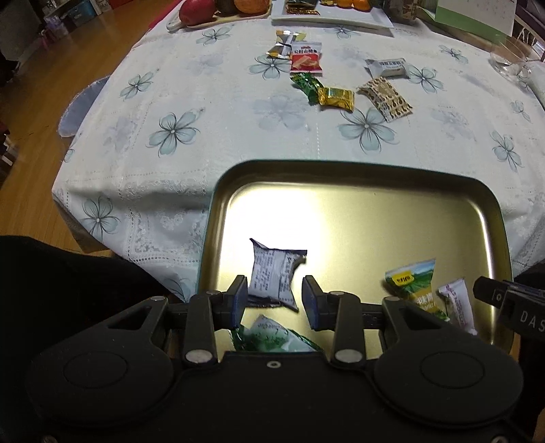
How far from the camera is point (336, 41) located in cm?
36.0

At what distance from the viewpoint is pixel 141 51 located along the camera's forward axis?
419 millimetres

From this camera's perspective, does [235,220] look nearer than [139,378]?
No

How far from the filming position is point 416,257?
22.3 cm

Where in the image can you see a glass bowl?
(511, 61)

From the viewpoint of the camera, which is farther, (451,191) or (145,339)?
(451,191)

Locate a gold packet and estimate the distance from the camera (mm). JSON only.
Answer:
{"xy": [336, 99], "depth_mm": 288}

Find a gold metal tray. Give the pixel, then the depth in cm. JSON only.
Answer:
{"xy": [340, 170], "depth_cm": 23.8}

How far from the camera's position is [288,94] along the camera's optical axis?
31.5 cm

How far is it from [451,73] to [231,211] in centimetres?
46.0

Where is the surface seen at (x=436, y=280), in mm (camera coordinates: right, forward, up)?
(161, 212, -58)

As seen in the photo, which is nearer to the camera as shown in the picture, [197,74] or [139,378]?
[139,378]

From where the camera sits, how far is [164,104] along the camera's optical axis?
33.3 cm

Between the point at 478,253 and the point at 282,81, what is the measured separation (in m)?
0.338

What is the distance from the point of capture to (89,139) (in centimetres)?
33.1

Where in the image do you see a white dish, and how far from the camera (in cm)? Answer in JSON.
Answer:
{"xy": [340, 17], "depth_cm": 39.6}

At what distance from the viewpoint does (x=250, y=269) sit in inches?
9.13

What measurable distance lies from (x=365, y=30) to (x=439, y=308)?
502 millimetres

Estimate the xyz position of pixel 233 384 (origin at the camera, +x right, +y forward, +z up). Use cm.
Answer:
(-1.0, 5.1, -3.9)

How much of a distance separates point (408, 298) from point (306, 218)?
12.2 centimetres

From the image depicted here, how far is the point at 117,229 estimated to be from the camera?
1.024ft
